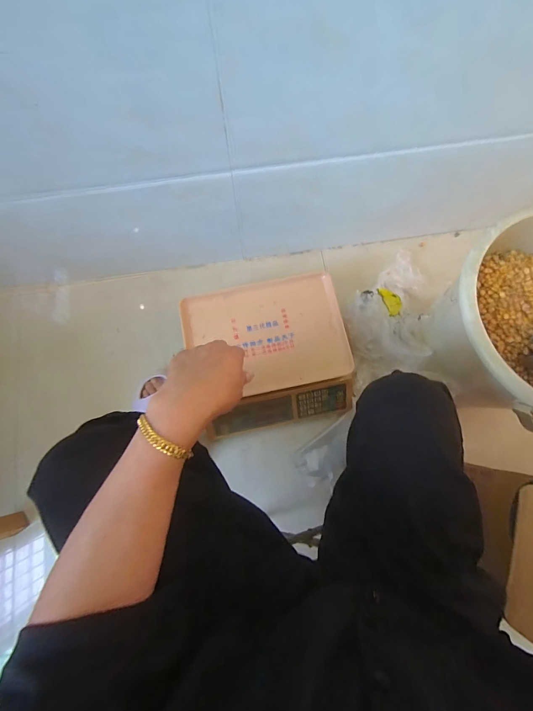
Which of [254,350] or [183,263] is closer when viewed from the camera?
[254,350]

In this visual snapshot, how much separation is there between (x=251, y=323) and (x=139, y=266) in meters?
0.433

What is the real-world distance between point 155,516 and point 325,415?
527 mm

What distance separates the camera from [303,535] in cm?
56.9

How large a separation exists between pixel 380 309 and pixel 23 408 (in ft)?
2.727

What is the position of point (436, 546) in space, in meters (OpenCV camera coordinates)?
(0.179, 0.200, 0.332)

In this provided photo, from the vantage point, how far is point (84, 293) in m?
0.821

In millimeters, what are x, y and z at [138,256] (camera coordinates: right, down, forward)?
(-353, -273, 875)

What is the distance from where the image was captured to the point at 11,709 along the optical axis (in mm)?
190

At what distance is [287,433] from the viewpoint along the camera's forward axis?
0.739 m

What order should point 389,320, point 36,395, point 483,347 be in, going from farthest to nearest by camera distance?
point 36,395 > point 389,320 > point 483,347

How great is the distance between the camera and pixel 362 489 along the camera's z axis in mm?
380

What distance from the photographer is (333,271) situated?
0.854 metres

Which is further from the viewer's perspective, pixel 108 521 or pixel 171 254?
pixel 171 254

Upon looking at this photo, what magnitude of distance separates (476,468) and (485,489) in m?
0.059

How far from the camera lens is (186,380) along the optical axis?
284 mm

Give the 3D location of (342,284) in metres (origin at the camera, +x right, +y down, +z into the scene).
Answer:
(0.206, -0.192, 0.860)

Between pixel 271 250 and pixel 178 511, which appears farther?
pixel 271 250

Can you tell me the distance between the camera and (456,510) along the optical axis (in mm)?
337

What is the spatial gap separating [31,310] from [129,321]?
24.0 cm

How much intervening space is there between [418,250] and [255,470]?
68.6 cm

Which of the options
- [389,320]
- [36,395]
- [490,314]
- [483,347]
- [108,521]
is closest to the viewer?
[108,521]

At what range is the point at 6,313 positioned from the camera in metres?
0.791
